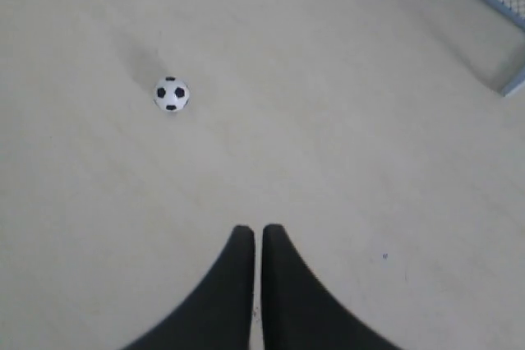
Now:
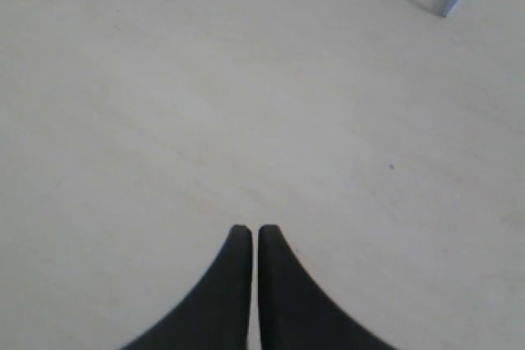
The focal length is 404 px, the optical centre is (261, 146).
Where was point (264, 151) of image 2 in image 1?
[258, 208]
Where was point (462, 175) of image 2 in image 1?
[458, 286]
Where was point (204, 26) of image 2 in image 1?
[238, 59]
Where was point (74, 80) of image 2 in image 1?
[104, 96]
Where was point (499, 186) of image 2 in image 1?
[496, 309]
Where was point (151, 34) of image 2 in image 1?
[185, 59]
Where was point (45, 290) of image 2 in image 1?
[36, 293]
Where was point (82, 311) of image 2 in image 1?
[60, 320]
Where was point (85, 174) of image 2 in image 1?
[91, 193]
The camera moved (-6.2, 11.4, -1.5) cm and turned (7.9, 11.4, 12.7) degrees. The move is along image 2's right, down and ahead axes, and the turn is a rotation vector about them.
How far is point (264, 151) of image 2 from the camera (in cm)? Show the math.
In image 1: (258, 208)
Lens distortion: small
Without the rotation = (258, 208) rotated by (-7.9, -11.4, -12.7) degrees = (197, 276)
Disparity in y = 276 - 151 = 125 px
Pixels from centre = 276 - 146 = 130 px
Depth = (focal length * move down - pixels from centre * move ahead) / disparity = (404 * 11.4 - 130 * (-1.5)) / 125 = (4605.6 - (-195)) / 125 = 4800.6 / 125 = 38.4 cm
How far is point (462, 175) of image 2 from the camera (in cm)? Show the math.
In image 1: (458, 286)
Lens distortion: small
Without the rotation = (458, 286) rotated by (-7.9, -11.4, -12.7) degrees = (404, 299)
Disparity in y = 299 - 175 = 124 px
Pixels from centre = 299 - 146 = 153 px
Depth = (focal length * move down - pixels from centre * move ahead) / disparity = (404 * 11.4 - 153 * (-1.5)) / 124 = (4605.6 - (-229.5)) / 124 = 4835.1 / 124 = 39.0 cm
